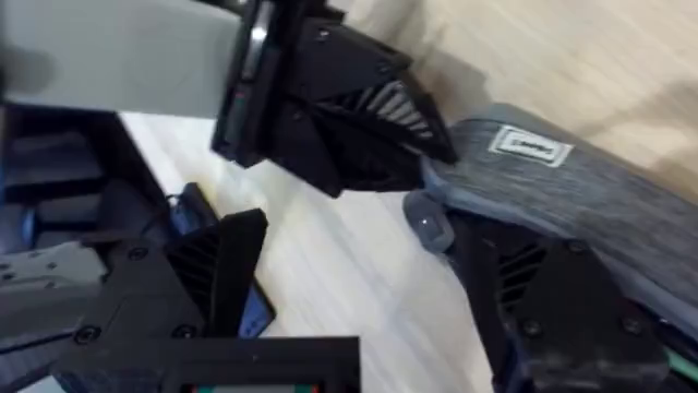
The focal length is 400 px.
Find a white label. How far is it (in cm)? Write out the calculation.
Location: (517, 142)
Edges: (495, 137), (567, 155)
Apparent span = sqrt((567 - 495)^2 + (155 - 137)^2) = 74 px
Real span: about 3.8 cm
Distance = focal length * real span / apparent span = 400 * 3.8 / 74 = 20.5 cm
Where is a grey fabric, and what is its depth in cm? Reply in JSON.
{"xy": [585, 200], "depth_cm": 18.1}
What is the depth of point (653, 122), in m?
0.218
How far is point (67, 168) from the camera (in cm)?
231.8
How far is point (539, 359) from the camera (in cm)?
9.9
